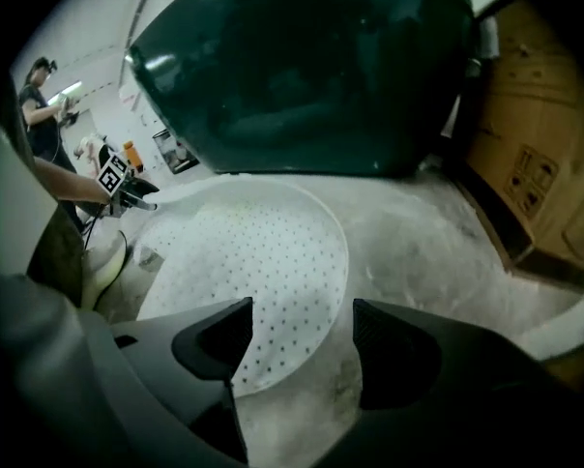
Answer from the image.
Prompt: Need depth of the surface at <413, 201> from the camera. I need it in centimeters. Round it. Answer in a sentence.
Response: The scene depth at the surface at <413, 201> is 24 centimeters.

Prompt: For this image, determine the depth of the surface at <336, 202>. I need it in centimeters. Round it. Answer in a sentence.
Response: The distance between the camera and the surface at <336, 202> comes out to 27 centimeters.

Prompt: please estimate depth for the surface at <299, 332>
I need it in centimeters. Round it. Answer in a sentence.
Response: The distance from the camera to the surface at <299, 332> is 13 centimeters.

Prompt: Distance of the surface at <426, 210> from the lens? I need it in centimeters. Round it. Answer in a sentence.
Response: The camera is separated from the surface at <426, 210> by 22 centimeters.

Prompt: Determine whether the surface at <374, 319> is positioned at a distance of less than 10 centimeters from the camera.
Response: Yes.

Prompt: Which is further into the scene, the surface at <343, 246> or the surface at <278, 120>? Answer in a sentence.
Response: From the camera's viewpoint, the farther of the surface at <343, 246> and the surface at <278, 120> is the surface at <278, 120>.

